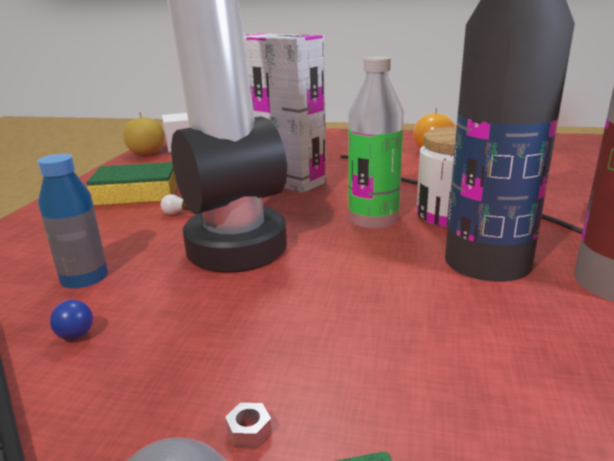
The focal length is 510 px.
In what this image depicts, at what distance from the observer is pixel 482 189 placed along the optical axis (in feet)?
1.549

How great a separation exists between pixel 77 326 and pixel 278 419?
0.193 meters

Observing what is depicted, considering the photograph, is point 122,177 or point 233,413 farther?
point 122,177

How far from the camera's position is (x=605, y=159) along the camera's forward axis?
445 mm

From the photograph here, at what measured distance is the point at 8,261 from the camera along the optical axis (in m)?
0.577

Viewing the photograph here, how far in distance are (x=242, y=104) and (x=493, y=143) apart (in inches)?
9.36

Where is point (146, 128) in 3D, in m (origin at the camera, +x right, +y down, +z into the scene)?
(-0.285, -0.180, 0.910)

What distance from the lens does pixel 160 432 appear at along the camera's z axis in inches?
13.51

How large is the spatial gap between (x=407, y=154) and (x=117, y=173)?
47.9 cm

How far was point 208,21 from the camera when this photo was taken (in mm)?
470

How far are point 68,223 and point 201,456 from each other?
0.321 m

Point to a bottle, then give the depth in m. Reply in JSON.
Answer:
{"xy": [70, 223], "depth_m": 0.491}

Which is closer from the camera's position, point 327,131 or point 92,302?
point 92,302

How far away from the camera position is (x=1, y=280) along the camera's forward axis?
0.538 m

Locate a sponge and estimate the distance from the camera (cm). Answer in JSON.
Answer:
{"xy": [132, 184], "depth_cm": 71.6}

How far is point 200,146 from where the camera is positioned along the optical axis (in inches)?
19.29

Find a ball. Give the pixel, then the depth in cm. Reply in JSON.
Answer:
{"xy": [71, 320], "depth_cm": 42.3}

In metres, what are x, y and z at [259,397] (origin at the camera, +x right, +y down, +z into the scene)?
(-0.034, 0.120, 0.370)

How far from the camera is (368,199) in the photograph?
0.613 m

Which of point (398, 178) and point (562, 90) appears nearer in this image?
point (562, 90)

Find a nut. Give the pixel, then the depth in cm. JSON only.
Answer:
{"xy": [247, 417], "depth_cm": 34.5}
